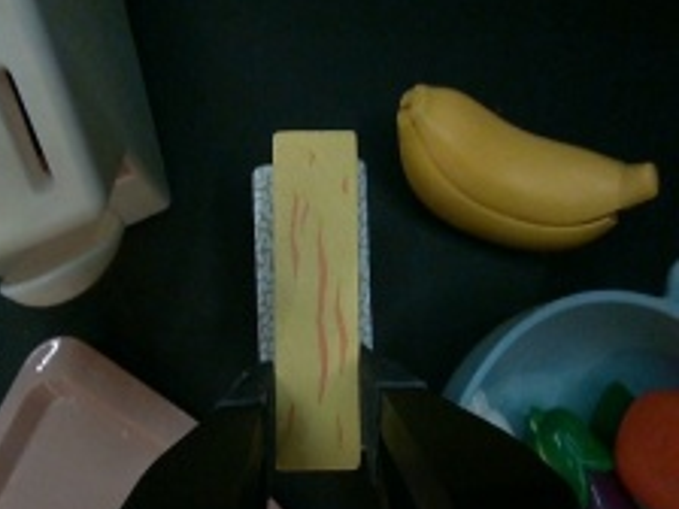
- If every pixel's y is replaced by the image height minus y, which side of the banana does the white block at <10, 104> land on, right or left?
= left
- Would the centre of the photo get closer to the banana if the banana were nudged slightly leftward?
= yes
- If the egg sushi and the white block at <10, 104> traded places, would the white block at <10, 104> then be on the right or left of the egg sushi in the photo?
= right
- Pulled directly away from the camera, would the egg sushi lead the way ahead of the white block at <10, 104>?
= yes
